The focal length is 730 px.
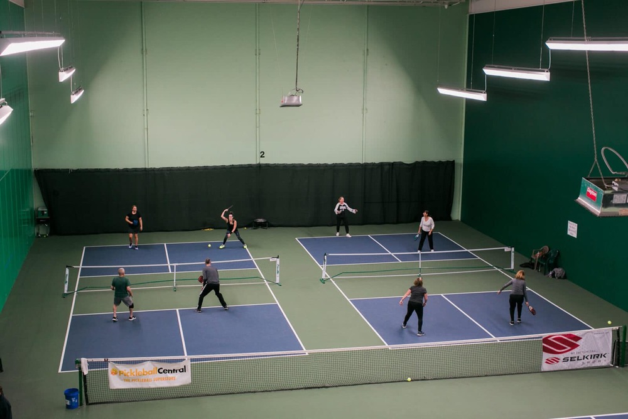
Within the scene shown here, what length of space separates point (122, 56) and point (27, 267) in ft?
26.1

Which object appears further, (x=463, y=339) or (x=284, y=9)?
(x=284, y=9)

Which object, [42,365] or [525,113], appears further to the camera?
[525,113]

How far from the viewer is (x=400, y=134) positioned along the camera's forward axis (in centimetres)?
2723

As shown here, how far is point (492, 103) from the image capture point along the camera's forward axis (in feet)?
81.4

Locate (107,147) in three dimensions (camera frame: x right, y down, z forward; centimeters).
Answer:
(-716, -215, 2509)

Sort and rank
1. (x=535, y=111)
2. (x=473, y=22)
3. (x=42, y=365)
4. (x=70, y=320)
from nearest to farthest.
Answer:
1. (x=42, y=365)
2. (x=70, y=320)
3. (x=535, y=111)
4. (x=473, y=22)

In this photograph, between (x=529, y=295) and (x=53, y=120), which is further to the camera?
(x=53, y=120)

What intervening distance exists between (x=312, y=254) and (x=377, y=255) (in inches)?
80.2

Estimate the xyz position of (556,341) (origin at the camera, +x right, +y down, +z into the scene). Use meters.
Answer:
(4.75, 2.58, 14.21)

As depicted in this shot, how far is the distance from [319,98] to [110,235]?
886cm

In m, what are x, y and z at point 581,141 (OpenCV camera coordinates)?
(7.28, -1.86, 19.72)

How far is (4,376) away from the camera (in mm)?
13836

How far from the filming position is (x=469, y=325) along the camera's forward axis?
1705 centimetres

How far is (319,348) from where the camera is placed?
15523 millimetres

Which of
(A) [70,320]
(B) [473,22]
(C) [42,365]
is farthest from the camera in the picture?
(B) [473,22]

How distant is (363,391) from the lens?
13469 millimetres

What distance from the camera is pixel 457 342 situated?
48.1ft

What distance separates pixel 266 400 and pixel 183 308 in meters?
5.47

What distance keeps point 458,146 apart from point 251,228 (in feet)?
27.7

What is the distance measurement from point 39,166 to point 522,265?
1610cm

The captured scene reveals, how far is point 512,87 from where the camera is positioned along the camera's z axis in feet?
76.2

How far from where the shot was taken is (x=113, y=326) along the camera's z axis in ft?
54.7
